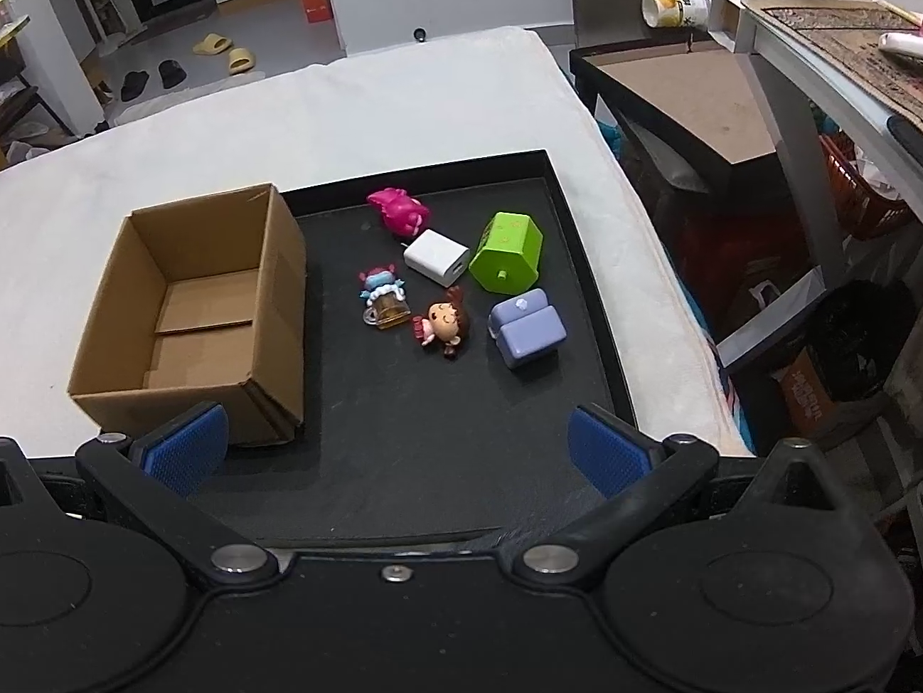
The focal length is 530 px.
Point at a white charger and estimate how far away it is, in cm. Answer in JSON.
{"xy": [436, 257], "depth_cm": 45.6}
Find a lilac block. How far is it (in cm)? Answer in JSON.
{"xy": [527, 329], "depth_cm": 36.9}
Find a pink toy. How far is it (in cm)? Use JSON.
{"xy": [399, 213], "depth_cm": 48.0}
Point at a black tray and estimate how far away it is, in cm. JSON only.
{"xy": [424, 450], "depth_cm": 36.7}
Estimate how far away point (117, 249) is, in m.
0.425
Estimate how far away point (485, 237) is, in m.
0.434
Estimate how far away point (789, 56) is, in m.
0.247
